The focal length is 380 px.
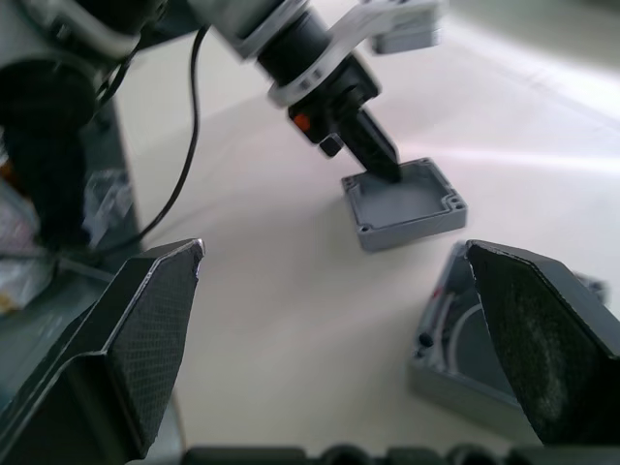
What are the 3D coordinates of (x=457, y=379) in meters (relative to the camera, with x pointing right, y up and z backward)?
(0.064, -0.065, -0.164)

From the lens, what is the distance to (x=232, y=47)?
223 millimetres

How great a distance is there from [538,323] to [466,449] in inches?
1.33

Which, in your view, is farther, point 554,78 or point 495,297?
point 554,78

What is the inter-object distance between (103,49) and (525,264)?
24.5cm

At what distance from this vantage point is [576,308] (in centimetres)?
6.4

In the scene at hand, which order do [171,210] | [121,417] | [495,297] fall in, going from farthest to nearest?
[171,210]
[495,297]
[121,417]

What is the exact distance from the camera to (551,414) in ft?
0.22

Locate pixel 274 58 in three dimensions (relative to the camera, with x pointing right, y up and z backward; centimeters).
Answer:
(-2.1, 10.2, -22.4)

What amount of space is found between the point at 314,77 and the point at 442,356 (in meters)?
0.17

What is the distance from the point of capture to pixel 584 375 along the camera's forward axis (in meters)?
0.06

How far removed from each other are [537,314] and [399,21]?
0.20 meters

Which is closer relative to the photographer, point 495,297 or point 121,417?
point 121,417

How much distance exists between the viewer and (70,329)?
0.207 feet

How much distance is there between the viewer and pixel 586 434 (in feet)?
0.20

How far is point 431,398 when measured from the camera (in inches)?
7.38

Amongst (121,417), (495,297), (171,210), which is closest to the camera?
(121,417)

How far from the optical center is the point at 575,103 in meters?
0.32

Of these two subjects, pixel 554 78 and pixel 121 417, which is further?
pixel 554 78

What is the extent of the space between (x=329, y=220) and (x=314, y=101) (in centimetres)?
8.9

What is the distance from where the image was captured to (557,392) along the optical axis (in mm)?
67

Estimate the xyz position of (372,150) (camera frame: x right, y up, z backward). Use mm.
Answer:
(43, 55, -262)
